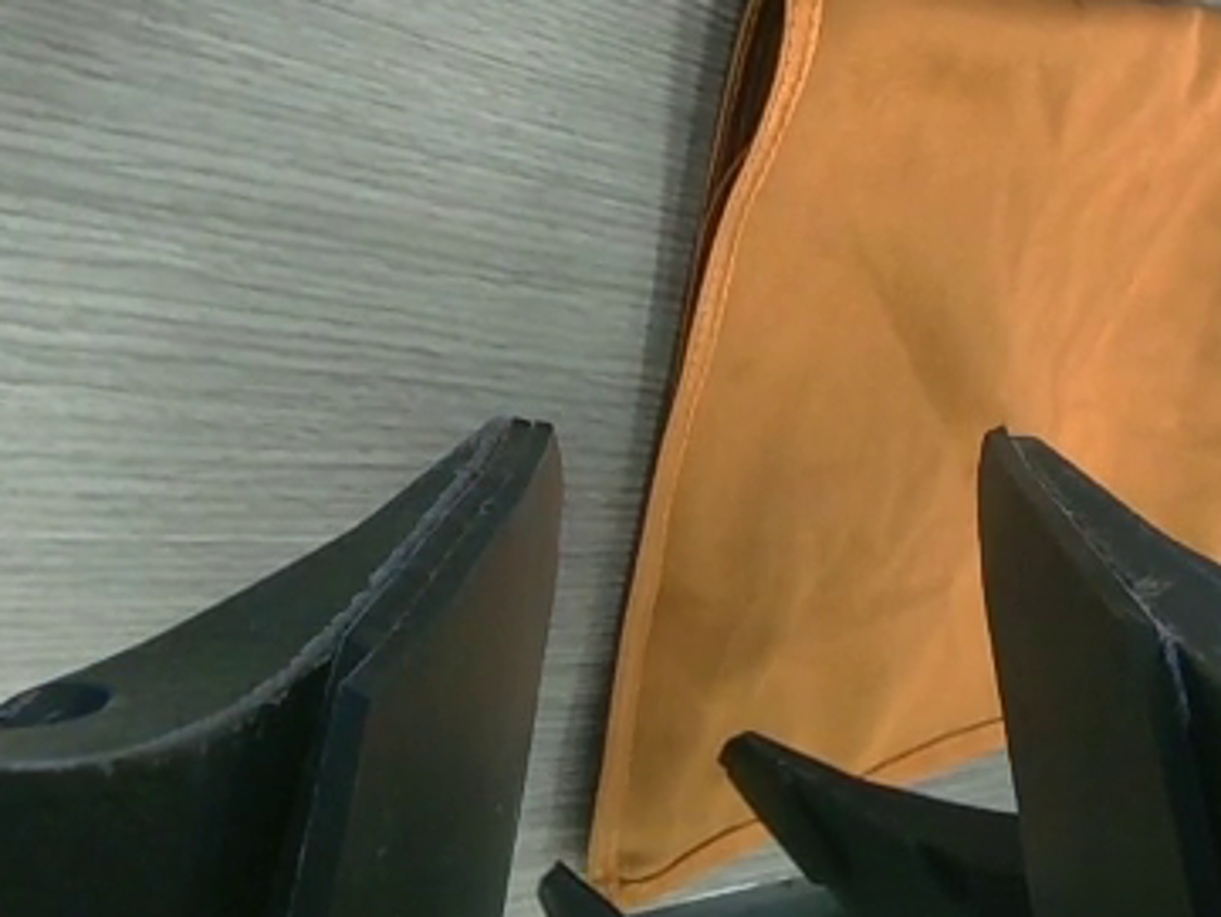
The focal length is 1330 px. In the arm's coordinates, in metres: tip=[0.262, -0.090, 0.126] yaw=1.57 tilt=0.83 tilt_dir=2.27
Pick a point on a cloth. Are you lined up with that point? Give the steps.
Cloth: at (1006, 201)
Going straight down, the gripper lands at: (343, 197)
Gap right in the image ≈ 0.175 m
Gap up in the image ≈ -0.038 m
Image right, in the arm's axes = (cos(yaw), sin(yaw)) = (cos(1.57), sin(1.57)) = (0.001, 1.000)
Image up, in the arm's axes = (-sin(yaw), cos(yaw)) = (-1.000, 0.001)
Move = gap right · image right + gap up · image up = 0.175 · (0.001, 1.000) + (-0.038) · (-1.000, 0.001) = (0.038, 0.175) m
Target = tip + move = (0.262, -0.090) + (0.038, 0.175) = (0.300, 0.085) m
Length of the move = √(0.038² + 0.175²) = 0.179 m
Lined up (within 0.02 m)? 0.179 ≥ 0.02, so no
